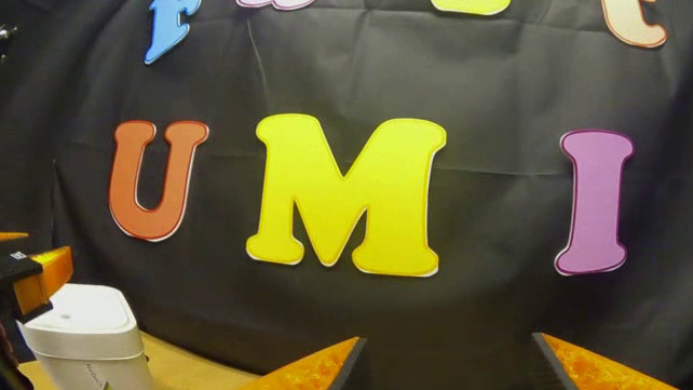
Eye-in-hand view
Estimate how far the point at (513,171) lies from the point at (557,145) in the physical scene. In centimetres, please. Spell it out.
eleven centimetres

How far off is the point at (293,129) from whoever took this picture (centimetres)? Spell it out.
sixty-five centimetres

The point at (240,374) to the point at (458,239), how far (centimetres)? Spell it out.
sixty-one centimetres

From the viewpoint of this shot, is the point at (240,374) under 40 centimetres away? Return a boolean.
false

